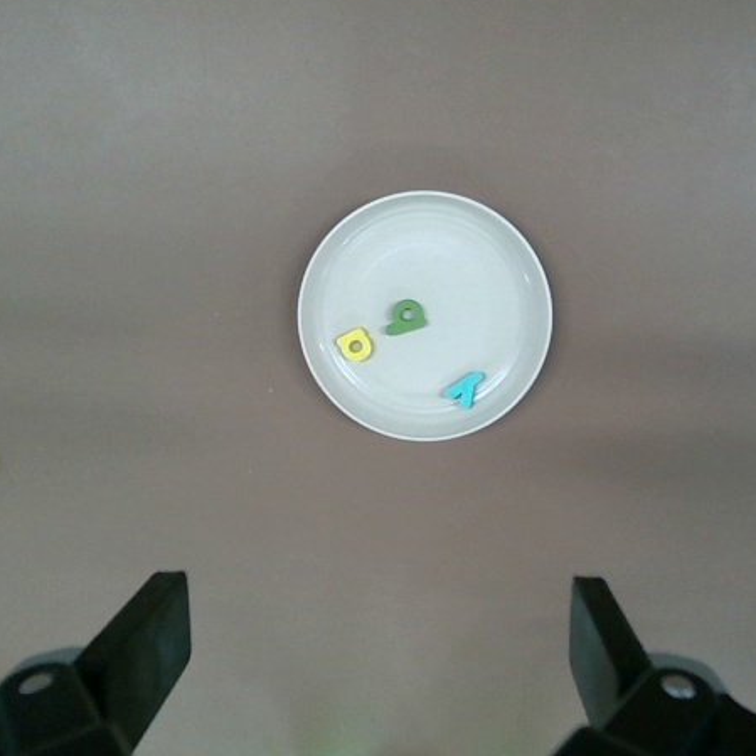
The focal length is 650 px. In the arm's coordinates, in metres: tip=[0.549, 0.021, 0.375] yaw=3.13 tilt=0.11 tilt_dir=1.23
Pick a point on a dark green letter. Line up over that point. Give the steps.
Dark green letter: at (409, 314)
Spot straight below the gripper: (426, 327)
Error right in the image ≈ -0.013 m
Error up in the image ≈ 0.011 m
Image right, in the arm's axes = (cos(yaw), sin(yaw)) = (cos(3.13), sin(3.13)) = (-1.000, 0.012)
Image up, in the arm's axes = (-sin(yaw), cos(yaw)) = (-0.012, -1.000)
Move = error right · image right + error up · image up = -0.013 · (-1.000, 0.012) + 0.011 · (-0.012, -1.000) = (0.013, -0.011) m
New position = tip + move = (0.549, 0.021) + (0.013, -0.011) = (0.562, 0.010) m
Length of the move = √(0.013² + (-0.011)²) = 0.017 m
Already lined up (within 0.02 m)? 0.017 < 0.02, so yes
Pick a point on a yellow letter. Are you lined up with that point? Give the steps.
Yellow letter: at (356, 346)
Spot straight below the gripper: (426, 327)
Error right in the image ≈ -0.058 m
Error up in the image ≈ -0.014 m
Image right, in the arm's axes = (cos(yaw), sin(yaw)) = (cos(3.13), sin(3.13)) = (-1.000, 0.012)
Image up, in the arm's axes = (-sin(yaw), cos(yaw)) = (-0.012, -1.000)
Move = error right · image right + error up · image up = -0.058 · (-1.000, 0.012) + (-0.014) · (-0.012, -1.000) = (0.058, 0.013) m
New position = tip + move = (0.549, 0.021) + (0.058, 0.013) = (0.607, 0.034) m
Length of the move = √(0.058² + 0.013²) = 0.059 m
Lined up (within 0.02 m)? 0.059 ≥ 0.02, so no
